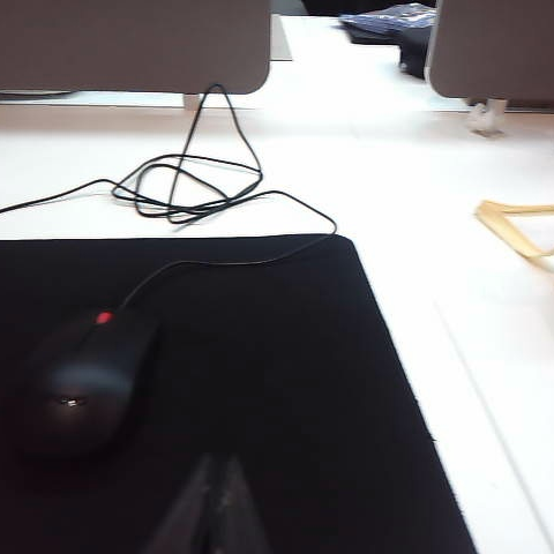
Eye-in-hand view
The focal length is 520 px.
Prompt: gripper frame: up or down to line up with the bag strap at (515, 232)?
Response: down

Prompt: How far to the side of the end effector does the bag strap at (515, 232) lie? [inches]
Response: right 8 inches

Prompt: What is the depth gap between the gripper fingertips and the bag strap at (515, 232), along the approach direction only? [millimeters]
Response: 331 millimeters

